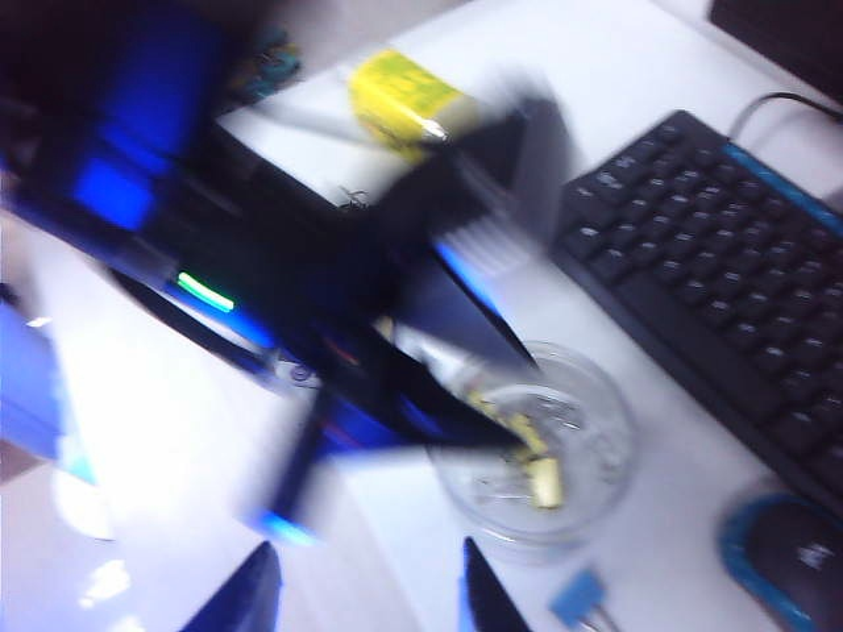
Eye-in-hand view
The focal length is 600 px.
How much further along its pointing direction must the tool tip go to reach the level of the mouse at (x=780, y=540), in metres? 0.121 metres
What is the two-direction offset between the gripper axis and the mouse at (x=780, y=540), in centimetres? Right: 16.7 centimetres, down: 15.0 centimetres
